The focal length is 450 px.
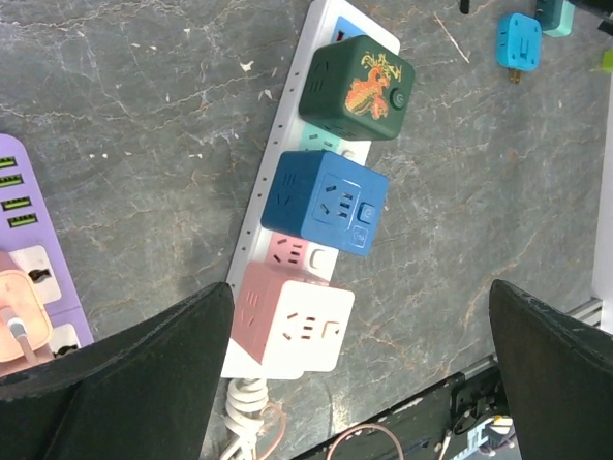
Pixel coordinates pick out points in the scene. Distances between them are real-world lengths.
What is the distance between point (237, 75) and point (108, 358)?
285 mm

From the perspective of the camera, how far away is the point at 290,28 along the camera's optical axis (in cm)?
35.4

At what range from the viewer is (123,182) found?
12.29 inches

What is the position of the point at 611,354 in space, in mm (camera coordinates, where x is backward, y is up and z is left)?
(-78, -24, -58)

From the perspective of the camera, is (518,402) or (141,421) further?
(518,402)

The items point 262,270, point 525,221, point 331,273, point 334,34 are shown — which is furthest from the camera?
point 525,221

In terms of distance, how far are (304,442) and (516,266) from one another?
1.165ft

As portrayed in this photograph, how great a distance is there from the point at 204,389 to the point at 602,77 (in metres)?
0.734

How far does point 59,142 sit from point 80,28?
6.9 centimetres

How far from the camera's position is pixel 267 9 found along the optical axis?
1.121 ft

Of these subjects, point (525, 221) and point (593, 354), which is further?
point (525, 221)

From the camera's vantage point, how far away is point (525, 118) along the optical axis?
531 mm

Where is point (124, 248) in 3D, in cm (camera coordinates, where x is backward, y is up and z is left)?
(-32.0, -1.3, 12.1)

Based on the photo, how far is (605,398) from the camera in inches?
2.79

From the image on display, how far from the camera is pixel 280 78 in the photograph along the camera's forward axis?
1.171ft

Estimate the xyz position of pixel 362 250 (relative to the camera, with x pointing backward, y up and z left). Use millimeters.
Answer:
(-310, -15, -40)

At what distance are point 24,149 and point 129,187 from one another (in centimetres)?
6.8

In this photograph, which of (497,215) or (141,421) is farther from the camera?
(497,215)

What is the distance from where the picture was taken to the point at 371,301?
17.53 inches

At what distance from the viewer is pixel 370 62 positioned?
29.0 centimetres

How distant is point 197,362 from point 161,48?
0.832 ft

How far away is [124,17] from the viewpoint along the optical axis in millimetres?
297

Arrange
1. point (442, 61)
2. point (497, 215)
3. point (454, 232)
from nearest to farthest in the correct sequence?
point (442, 61)
point (454, 232)
point (497, 215)
